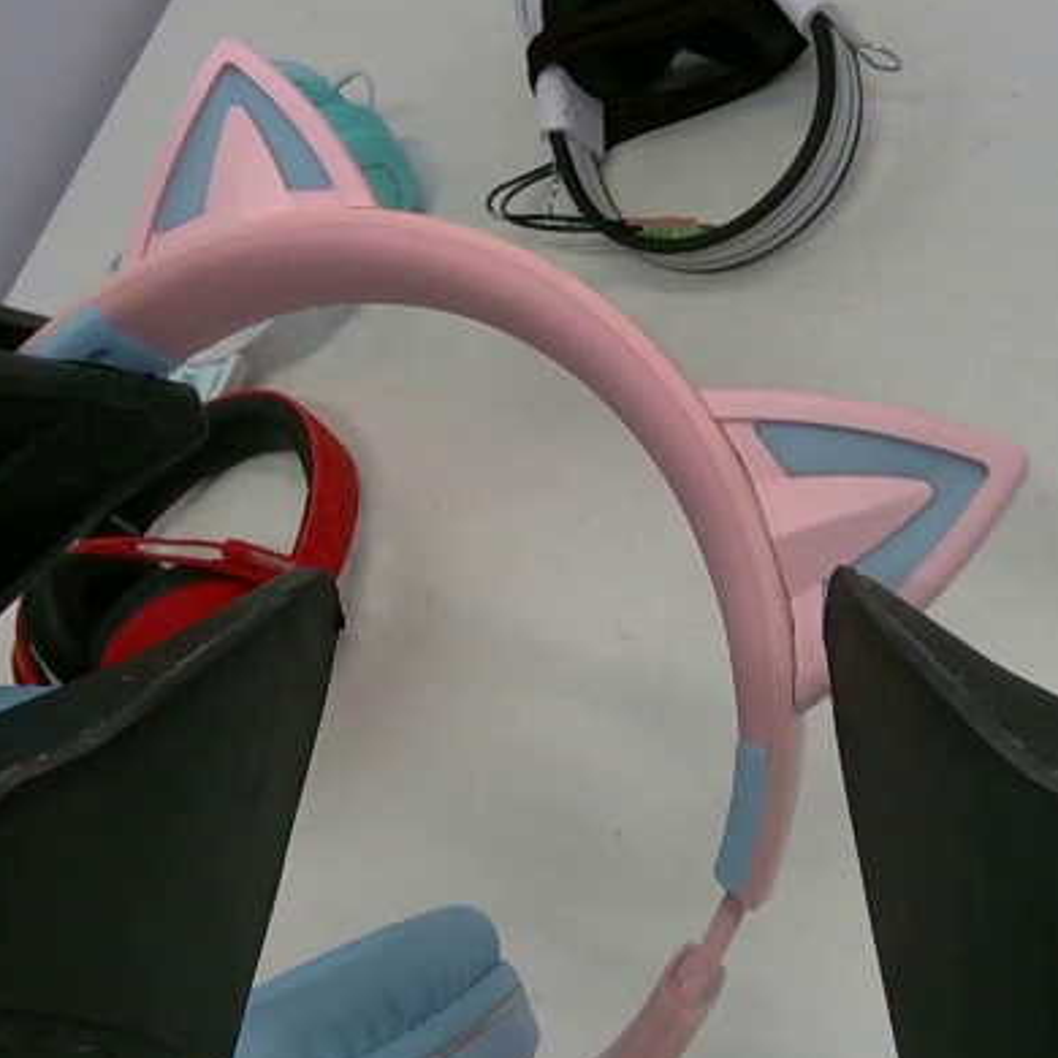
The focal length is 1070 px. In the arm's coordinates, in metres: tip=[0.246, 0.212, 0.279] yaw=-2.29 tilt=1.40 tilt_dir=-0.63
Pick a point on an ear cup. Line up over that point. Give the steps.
Ear cup: pixel (408, 1021)
Spot straight below the gripper: (930, 865)
Gap right in the picture ~ -0.045 m
Gap up in the picture ~ -0.053 m
Picture right, in the arm's axes = (cos(yaw), sin(yaw)) = (cos(-2.29), sin(-2.29)) = (-0.659, -0.752)
Picture up, in the arm's axes = (-sin(yaw), cos(yaw)) = (0.752, -0.659)
Move = gap right * picture right + gap up * picture up = -0.045 * (-0.659, -0.752) + (-0.053) * (0.752, -0.659) = (-0.010, 0.069) m
Goal = tip + move = (0.246, 0.212) + (-0.010, 0.069) = (0.236, 0.281) m
Length of the move = sqrt((-0.010)**2 + 0.069**2) = 0.070 m
Lined up before the move (within 0.02 m)? 0.070 >= 0.02, so no
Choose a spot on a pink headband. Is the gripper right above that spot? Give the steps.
Pink headband: pixel (798, 486)
Spot straight below the gripper: (930, 865)
Gap right in the picture ~ 0.028 m, ignoring height (the point only appears left of the landing spot because of the viewpoint)
Gap up in the picture ~ 0.019 m
Picture right, in the arm's axes = (cos(yaw), sin(yaw)) = (cos(-2.29), sin(-2.29)) = (-0.659, -0.752)
Picture up, in the arm's axes = (-sin(yaw), cos(yaw)) = (0.752, -0.659)
Move = gap right * picture right + gap up * picture up = 0.028 * (-0.659, -0.752) + 0.019 * (0.752, -0.659) = (-0.004, -0.034) m
Goal = tip + move = (0.246, 0.212) + (-0.004, -0.034) = (0.242, 0.178) m
Length of the move = sqrt((-0.004)**2 + (-0.034)**2) = 0.034 m
Lined up (within 0.02 m)? 0.034 >= 0.02, so no
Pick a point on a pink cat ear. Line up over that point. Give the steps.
Pink cat ear: pixel (883, 492)
Spot straight below the gripper: (930, 865)
Gap right in the picture ~ 0.040 m, ignoring height (the point only appears left of the landing spot because of the viewpoint)
Gap up in the picture ~ 0.018 m
Picture right, in the arm's axes = (cos(yaw), sin(yaw)) = (cos(-2.29), sin(-2.29)) = (-0.659, -0.752)
Picture up, in the arm's axes = (-sin(yaw), cos(yaw)) = (0.752, -0.659)
Move = gap right * picture right + gap up * picture up = 0.040 * (-0.659, -0.752) + 0.018 * (0.752, -0.659) = (-0.013, -0.042) m
Goal = tip + move = (0.246, 0.212) + (-0.013, -0.042) = (0.233, 0.170) m
Length of the move = sqrt((-0.013)**2 + (-0.042)**2) = 0.044 m
Lined up before the move (within 0.02 m)? 0.044 >= 0.02, so no
